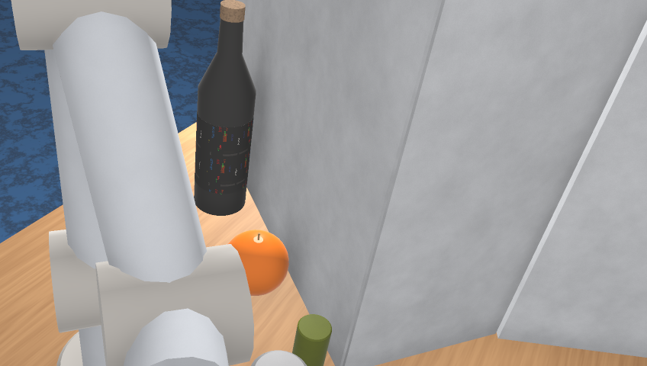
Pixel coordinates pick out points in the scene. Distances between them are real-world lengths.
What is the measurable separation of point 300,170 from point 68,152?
317 millimetres

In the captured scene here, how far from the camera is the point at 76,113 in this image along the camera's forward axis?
0.40 metres

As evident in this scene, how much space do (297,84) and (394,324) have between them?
29.4 centimetres

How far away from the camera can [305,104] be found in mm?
687

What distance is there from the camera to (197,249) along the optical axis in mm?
425

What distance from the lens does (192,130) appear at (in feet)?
3.45

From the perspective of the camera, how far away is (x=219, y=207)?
0.87 m

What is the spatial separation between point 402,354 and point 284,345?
14.0 centimetres

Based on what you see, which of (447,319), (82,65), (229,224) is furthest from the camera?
(229,224)

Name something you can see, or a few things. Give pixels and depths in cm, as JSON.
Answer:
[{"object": "bottle", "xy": [224, 120], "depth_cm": 78.5}]

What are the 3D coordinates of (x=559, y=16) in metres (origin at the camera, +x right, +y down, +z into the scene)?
(0.190, -0.134, 0.489)

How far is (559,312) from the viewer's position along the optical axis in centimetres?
73.3

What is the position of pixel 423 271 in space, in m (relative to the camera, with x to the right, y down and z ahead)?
(0.103, 0.092, 0.628)

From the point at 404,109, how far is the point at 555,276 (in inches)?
13.06

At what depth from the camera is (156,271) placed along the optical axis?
405 millimetres

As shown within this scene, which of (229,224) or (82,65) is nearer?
(82,65)

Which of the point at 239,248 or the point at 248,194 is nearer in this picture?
the point at 239,248

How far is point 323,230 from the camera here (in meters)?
0.68
